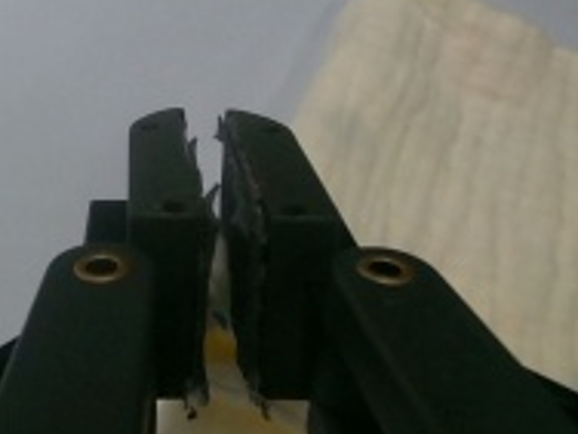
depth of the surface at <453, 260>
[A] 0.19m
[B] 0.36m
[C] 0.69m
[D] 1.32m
A
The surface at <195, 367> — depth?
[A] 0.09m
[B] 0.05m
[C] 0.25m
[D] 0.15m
A
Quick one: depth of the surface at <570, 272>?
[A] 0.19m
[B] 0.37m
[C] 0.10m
A
